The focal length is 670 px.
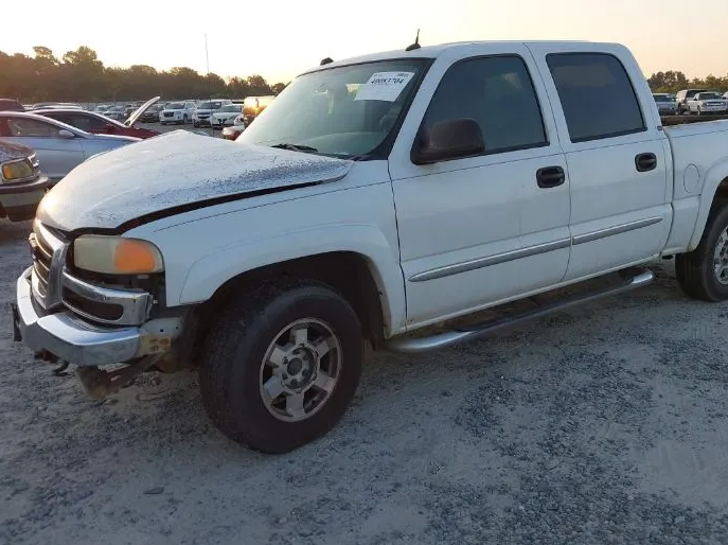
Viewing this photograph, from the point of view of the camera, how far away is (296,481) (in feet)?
9.78

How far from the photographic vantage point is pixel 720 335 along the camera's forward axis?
443 cm

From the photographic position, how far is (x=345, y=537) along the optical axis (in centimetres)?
261

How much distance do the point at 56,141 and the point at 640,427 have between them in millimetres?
9579

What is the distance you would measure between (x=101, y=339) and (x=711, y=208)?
428 centimetres

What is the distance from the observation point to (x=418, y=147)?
3.36 metres

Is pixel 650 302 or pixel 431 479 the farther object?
pixel 650 302

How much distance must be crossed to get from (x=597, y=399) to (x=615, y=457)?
2.00 feet

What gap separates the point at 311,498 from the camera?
9.37ft

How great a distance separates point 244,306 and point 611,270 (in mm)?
2568

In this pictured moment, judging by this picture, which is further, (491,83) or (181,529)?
(491,83)

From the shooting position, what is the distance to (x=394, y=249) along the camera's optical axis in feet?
10.8

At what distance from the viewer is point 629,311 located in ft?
16.5

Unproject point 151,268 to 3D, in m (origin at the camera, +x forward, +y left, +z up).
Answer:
(2.75, 0.85, 0.02)

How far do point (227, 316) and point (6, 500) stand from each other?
1.18 metres

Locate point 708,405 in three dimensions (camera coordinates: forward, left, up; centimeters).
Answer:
(347, -181, -70)

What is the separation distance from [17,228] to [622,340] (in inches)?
313

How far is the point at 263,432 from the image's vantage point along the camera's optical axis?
120 inches

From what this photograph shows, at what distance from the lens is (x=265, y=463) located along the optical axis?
3134 millimetres

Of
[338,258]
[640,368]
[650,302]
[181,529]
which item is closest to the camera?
[181,529]

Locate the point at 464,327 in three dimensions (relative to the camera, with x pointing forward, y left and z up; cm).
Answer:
(375, -56, -31)

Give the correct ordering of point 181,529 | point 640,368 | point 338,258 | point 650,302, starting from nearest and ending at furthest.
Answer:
point 181,529 < point 338,258 < point 640,368 < point 650,302

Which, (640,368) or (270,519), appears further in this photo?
(640,368)
